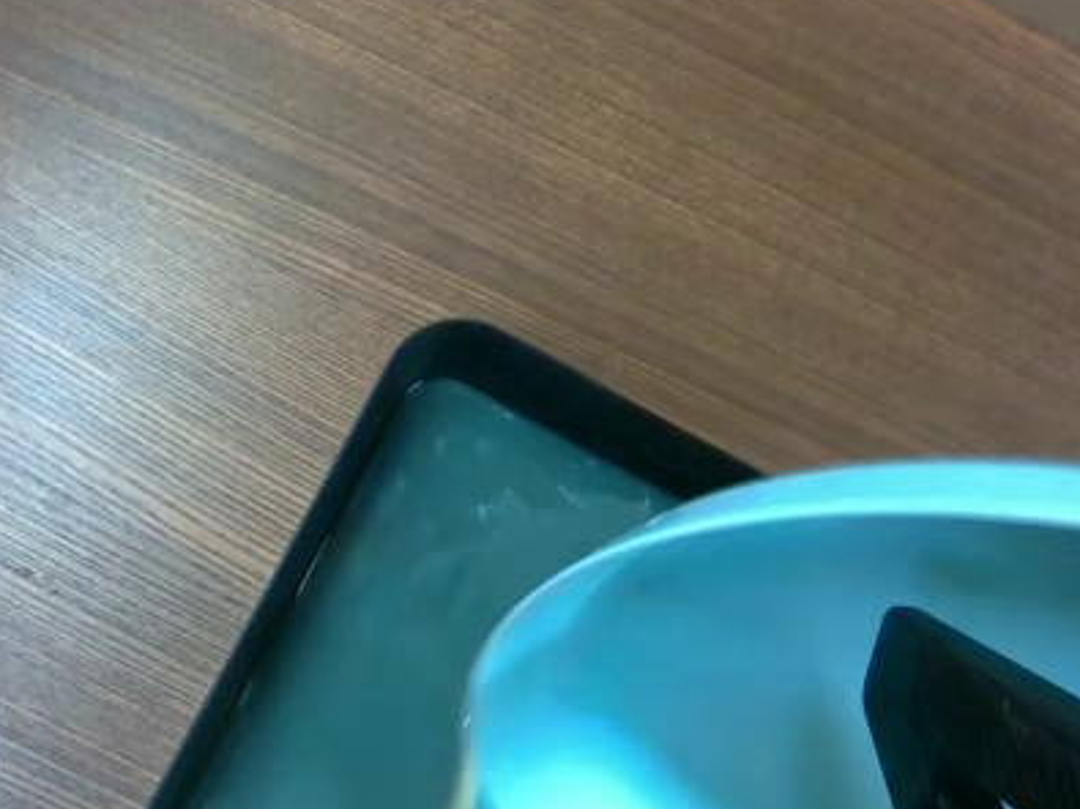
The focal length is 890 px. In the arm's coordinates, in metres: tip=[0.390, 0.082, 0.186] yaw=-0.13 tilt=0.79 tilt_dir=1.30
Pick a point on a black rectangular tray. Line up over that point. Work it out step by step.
Black rectangular tray: pixel (466, 353)
Where the gripper would land: (336, 645)
Offset right in the image ~ 0.037 m
Offset up in the image ~ 0.092 m
Image right, in the arm's axes = (cos(yaw), sin(yaw)) = (cos(-0.13), sin(-0.13)) = (0.992, -0.130)
Image up, in the arm's axes = (-sin(yaw), cos(yaw)) = (0.130, 0.992)
Move = offset right * image right + offset up * image up = 0.037 * (0.992, -0.130) + 0.092 * (0.130, 0.992) = (0.049, 0.086) m
New position = tip + move = (0.390, 0.082) + (0.049, 0.086) = (0.439, 0.168) m
Length of the move = sqrt(0.049**2 + 0.086**2) = 0.099 m
Lined up already (within 0.02 m)? 0.099 >= 0.02, so no
